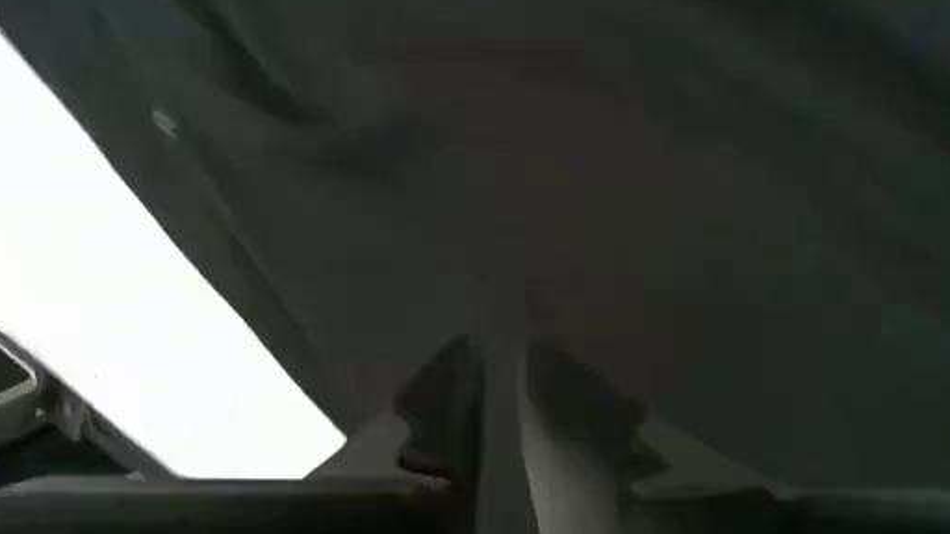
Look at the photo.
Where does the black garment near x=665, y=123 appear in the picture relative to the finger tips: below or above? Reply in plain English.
The black garment near x=665, y=123 appears above the finger tips in the picture.
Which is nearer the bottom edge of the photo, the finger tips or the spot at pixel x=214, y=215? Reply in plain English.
The finger tips are nearer the bottom of the photo than the spot at pixel x=214, y=215.
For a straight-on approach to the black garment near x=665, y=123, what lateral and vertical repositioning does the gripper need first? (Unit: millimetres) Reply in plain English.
To face the black garment near x=665, y=123 head-on, the hand should translate 62mm to the right and 28mm up.
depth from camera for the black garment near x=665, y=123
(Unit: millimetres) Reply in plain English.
Measured from the camera, the black garment near x=665, y=123 is 190mm away.
